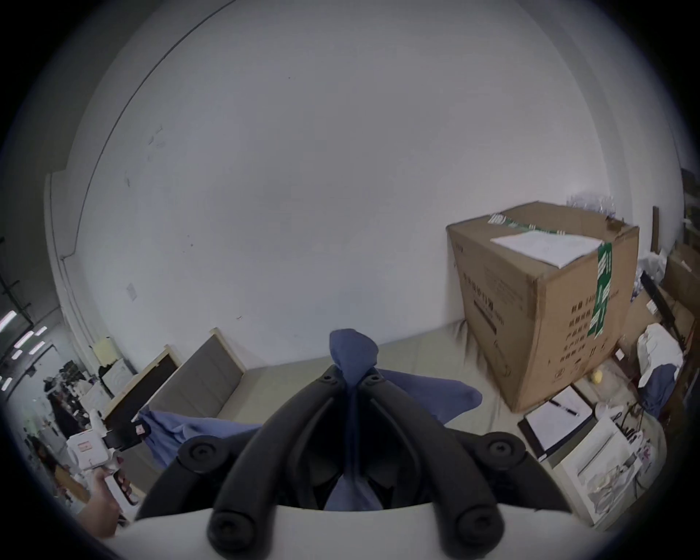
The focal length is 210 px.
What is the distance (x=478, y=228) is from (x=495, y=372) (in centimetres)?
55.1

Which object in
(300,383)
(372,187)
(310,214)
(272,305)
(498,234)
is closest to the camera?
(498,234)

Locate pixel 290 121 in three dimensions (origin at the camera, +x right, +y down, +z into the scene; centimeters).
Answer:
(-27.5, -74.1, 76.2)

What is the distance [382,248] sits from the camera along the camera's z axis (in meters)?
0.949

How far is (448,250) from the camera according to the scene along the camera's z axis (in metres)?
0.918

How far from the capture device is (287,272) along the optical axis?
1.041 m

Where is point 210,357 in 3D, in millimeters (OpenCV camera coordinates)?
(-913, 502, 1102)

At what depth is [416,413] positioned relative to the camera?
6.2 centimetres

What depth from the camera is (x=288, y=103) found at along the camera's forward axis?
723mm

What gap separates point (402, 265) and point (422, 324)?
1.190ft

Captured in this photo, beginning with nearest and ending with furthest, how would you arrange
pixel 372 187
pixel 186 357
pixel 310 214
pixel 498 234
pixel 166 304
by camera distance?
pixel 498 234 → pixel 372 187 → pixel 310 214 → pixel 166 304 → pixel 186 357

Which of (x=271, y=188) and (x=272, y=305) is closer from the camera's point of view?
(x=271, y=188)

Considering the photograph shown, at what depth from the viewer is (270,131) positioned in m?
0.783

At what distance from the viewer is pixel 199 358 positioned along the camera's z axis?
3.334 ft

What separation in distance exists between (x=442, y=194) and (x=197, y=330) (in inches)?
71.67

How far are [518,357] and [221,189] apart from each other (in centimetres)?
142.2

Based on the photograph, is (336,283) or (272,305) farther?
(272,305)

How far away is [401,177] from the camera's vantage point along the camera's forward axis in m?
0.824

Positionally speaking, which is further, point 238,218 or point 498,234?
point 238,218

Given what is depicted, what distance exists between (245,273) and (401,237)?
2.783 feet

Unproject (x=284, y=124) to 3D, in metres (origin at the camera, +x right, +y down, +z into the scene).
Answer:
(-0.308, -0.733, 0.768)

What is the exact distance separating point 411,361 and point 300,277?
67.8 cm

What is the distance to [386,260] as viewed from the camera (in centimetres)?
97.0
